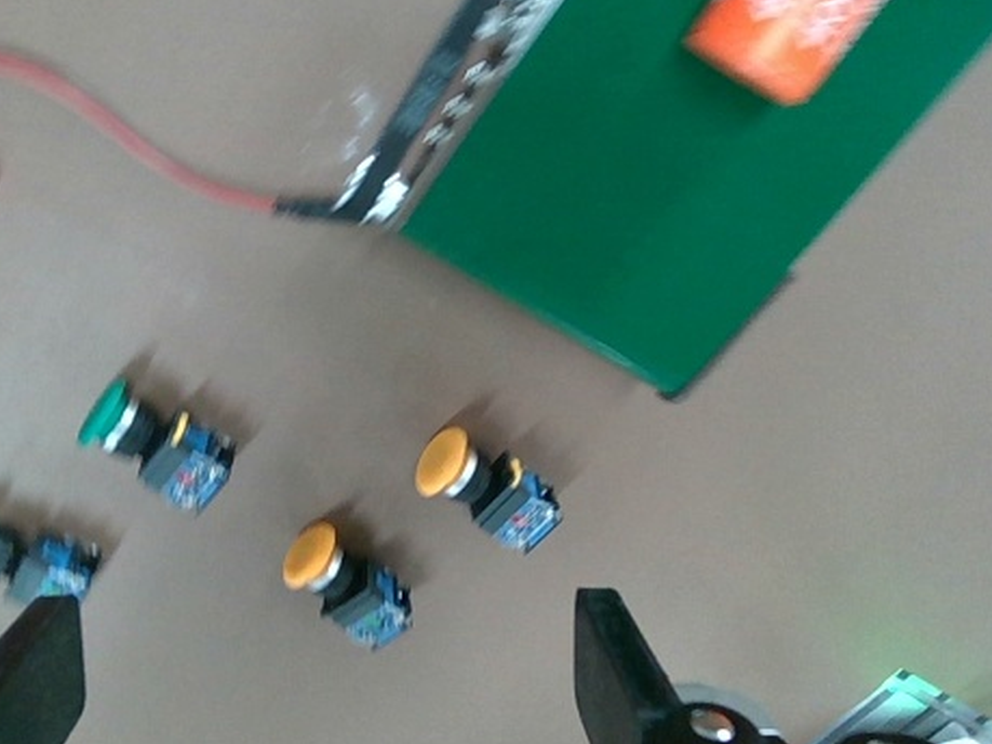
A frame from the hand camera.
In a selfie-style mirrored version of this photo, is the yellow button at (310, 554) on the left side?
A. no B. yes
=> A
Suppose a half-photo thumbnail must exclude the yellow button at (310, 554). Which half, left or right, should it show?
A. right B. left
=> A
